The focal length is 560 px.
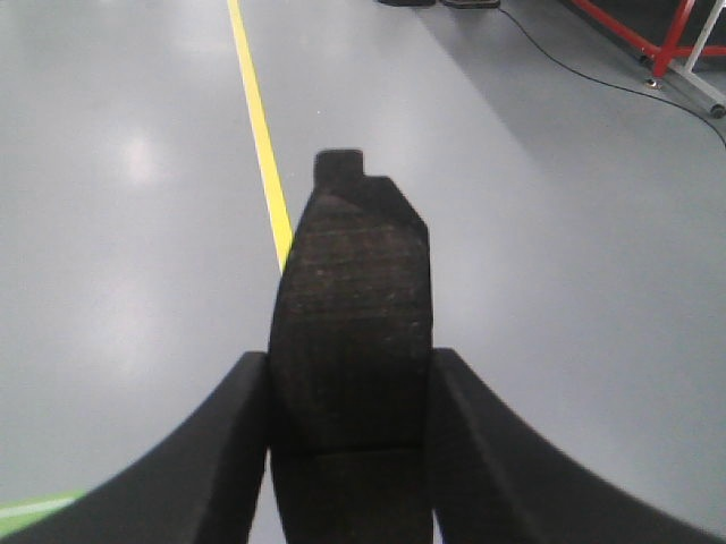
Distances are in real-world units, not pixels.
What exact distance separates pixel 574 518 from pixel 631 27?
11.954 ft

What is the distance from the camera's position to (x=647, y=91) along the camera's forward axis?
8.660 ft

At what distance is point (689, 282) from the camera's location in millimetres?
1674

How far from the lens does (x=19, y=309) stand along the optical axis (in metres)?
1.406

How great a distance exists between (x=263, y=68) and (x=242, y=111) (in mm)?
426

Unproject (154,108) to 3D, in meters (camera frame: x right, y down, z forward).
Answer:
(-0.749, -0.547, 2.189)

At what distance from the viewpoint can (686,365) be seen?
1.434m

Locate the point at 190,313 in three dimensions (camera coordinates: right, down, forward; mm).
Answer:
(-401, 166, 1430)

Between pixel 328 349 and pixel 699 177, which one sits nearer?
pixel 328 349

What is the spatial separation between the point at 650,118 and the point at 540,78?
521 mm

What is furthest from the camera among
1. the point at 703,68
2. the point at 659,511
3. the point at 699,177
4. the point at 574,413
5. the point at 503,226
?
the point at 703,68

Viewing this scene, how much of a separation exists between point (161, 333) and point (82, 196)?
0.641m

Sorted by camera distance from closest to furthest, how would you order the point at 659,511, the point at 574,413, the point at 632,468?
the point at 659,511 → the point at 632,468 → the point at 574,413

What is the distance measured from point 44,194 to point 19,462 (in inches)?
36.02

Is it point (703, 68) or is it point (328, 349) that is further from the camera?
point (703, 68)

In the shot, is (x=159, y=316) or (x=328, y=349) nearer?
(x=328, y=349)

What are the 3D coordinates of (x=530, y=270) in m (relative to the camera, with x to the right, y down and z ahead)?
(0.540, 0.065, 1.659)

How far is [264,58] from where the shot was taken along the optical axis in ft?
8.568

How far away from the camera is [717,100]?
2.503 metres

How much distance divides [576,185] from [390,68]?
3.532 feet

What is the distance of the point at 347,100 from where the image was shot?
7.777ft

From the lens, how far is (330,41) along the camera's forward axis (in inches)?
111.20

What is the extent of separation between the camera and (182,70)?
244.6 centimetres
